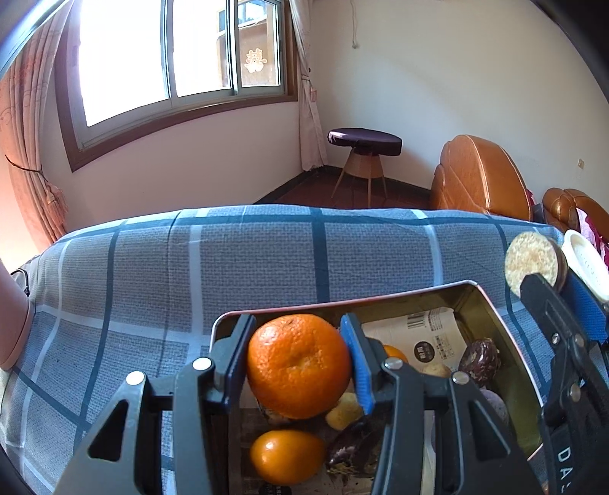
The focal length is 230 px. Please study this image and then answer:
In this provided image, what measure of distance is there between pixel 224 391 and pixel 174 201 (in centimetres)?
128.8

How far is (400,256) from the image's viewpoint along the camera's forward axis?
0.18 meters

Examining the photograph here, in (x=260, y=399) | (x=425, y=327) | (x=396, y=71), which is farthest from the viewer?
(x=396, y=71)

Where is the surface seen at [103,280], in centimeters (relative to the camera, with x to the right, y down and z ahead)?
(-20.1, 2.1, 17.9)

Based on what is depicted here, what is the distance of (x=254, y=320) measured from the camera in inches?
4.42

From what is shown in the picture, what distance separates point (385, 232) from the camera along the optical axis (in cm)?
18.9

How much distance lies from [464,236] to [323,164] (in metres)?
2.26

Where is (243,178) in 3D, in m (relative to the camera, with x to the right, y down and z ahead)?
(-0.385, -0.586, 1.565)

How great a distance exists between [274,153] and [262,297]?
183.6 centimetres

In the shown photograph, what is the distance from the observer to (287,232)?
0.19m

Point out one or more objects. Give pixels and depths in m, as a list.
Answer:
- metal tin [472, 293]: 0.149 m
- small yellow fruit [345, 411]: 0.110 m
- orange mandarin [299, 366]: 0.081 m
- blue plaid cloth [228, 267]: 0.184 m

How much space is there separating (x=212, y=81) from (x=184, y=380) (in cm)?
164.3

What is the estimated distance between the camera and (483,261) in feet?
0.59

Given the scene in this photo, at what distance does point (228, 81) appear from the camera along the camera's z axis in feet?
3.91

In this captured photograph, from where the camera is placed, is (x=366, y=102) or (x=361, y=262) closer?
(x=361, y=262)

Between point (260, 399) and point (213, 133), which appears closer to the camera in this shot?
point (260, 399)

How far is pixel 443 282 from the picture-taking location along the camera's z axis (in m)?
0.18

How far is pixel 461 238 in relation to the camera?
184mm
